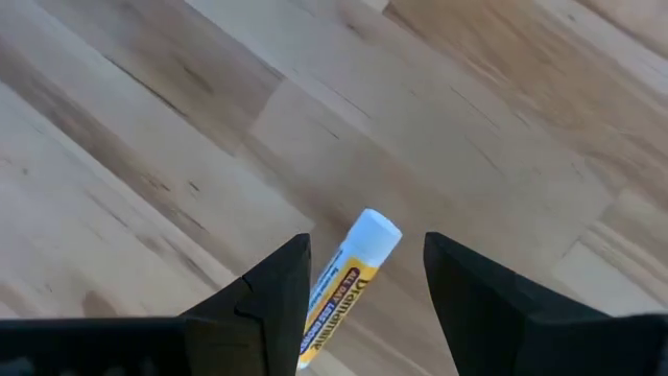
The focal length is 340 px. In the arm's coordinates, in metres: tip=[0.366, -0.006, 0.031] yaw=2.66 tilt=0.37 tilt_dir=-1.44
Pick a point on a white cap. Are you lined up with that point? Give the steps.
White cap: pixel (374, 234)
Where the gripper would land: (381, 230)
Gap right in the picture: about -0.003 m
Gap up in the picture: about -0.001 m
Picture right, in the arm's axes = (cos(yaw), sin(yaw)) = (cos(2.66), sin(2.66)) = (-0.886, 0.463)
Picture up, in the arm's axes = (-sin(yaw), cos(yaw)) = (-0.463, -0.886)
Move = gap right * picture right + gap up * picture up = -0.003 * (-0.886, 0.463) + (-0.001) * (-0.463, -0.886) = (0.003, -0.001) m
Target = tip + move = (0.366, -0.006) + (0.003, -0.001) = (0.369, -0.007) m
Distance to move = sqrt(0.003^2 + (-0.001)^2) = 0.003 m
Lined up (within 0.02 m)? 0.003 < 0.02, so yes
